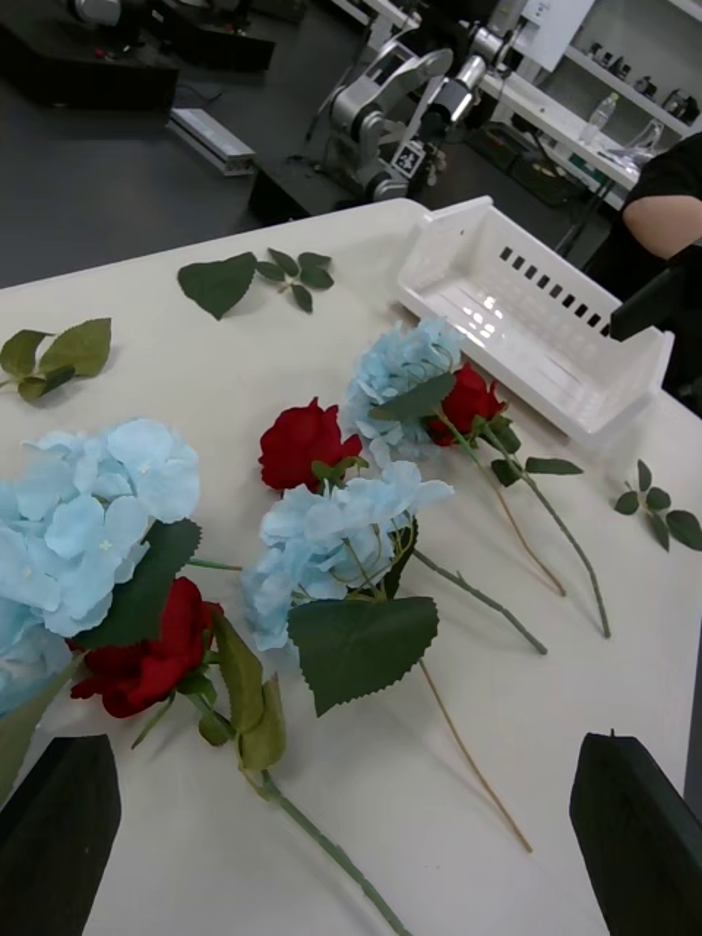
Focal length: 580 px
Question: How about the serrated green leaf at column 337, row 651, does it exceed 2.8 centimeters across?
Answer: yes

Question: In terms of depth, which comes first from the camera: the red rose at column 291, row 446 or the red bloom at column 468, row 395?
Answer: The red rose, I think.

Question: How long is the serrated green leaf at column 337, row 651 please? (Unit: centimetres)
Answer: I make the serrated green leaf at column 337, row 651 about 8.7 centimeters.

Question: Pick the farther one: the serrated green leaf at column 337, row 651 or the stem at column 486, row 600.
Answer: That's the stem.

